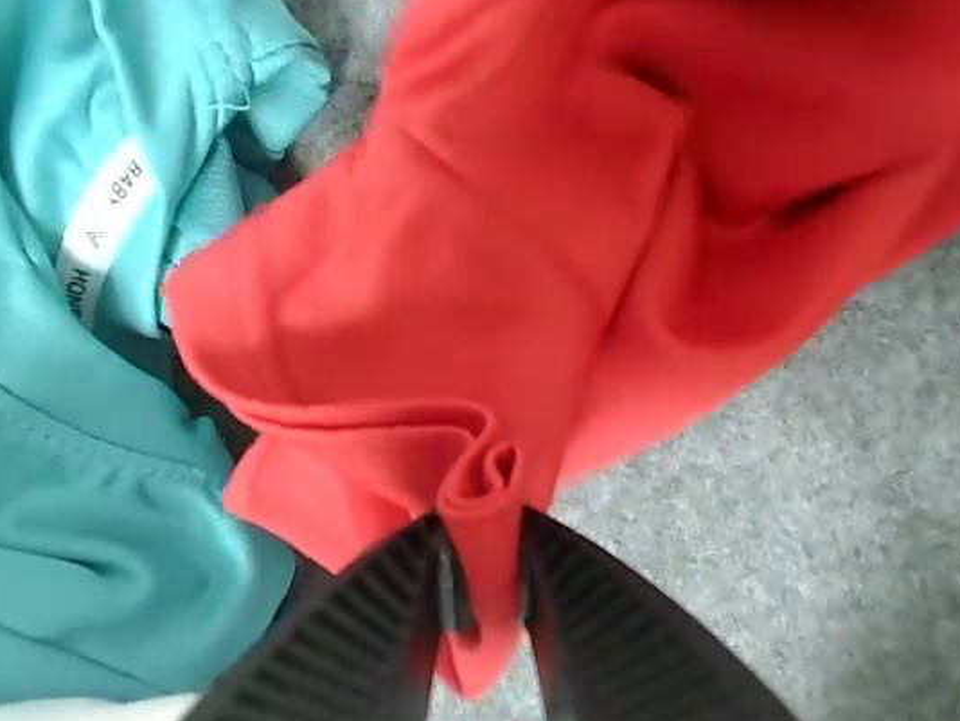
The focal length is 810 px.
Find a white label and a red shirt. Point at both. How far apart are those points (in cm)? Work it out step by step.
White label: pixel (105, 213), depth: about 16.6 cm
Red shirt: pixel (869, 96), depth: about 15.3 cm
Offset across the image: about 15.1 cm
Depth offset = 16.6 - 15.3 = 1.3 cm
Distance = sqrt(offset across the image^2 + depth offset^2) = sqrt(15.1^2 + 1.3^2) = 15.2 cm
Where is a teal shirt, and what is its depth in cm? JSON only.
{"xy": [146, 78], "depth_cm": 14.3}
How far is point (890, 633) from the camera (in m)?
0.195
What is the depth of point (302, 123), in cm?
17.2
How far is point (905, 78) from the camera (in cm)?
15.1
